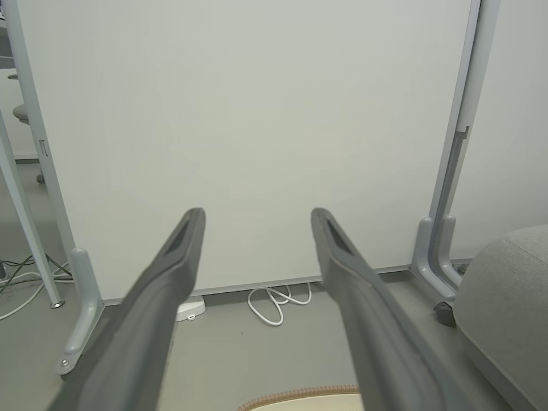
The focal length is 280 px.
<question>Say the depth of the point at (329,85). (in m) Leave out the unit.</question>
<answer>0.642</answer>
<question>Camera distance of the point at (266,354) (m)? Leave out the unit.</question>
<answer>0.699</answer>
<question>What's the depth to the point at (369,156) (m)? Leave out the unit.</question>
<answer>0.731</answer>
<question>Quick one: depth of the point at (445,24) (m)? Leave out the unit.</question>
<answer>0.634</answer>
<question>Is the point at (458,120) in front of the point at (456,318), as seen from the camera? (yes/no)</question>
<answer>No.</answer>
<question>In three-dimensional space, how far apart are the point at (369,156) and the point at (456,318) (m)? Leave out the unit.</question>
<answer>0.429</answer>
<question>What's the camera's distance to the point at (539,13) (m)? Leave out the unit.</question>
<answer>0.657</answer>
